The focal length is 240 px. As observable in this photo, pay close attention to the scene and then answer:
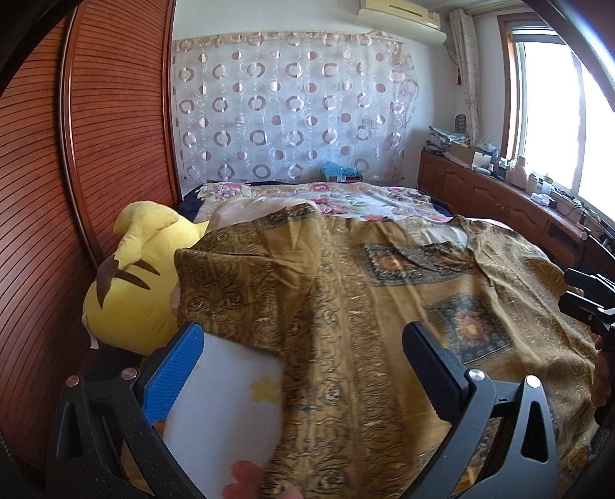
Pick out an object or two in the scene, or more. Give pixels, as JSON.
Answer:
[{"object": "cream wall-mounted air conditioner", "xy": [399, 17]}, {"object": "bright wood-framed window", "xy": [554, 111]}]

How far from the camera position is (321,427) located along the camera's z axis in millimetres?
136

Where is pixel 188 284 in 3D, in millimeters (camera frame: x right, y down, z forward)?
(-134, 31, 259)

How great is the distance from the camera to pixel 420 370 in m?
0.082

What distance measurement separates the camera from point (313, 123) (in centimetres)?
180.1

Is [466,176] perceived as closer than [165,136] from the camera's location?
No

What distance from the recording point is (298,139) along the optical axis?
6.138ft

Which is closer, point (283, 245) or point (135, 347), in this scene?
point (283, 245)

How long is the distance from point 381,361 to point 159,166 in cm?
116.6

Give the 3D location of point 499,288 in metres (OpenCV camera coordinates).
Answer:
(0.277, 0.042, 0.246)

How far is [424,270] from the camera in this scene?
0.295 meters

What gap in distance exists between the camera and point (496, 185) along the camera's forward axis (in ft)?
3.720

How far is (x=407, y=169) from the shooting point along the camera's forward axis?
205.9 cm

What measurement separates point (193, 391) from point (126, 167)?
2.869 feet

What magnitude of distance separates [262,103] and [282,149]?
456mm

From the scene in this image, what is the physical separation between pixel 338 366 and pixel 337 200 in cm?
113.5

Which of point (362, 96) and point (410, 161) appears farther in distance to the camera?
point (410, 161)

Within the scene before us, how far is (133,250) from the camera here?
374 millimetres
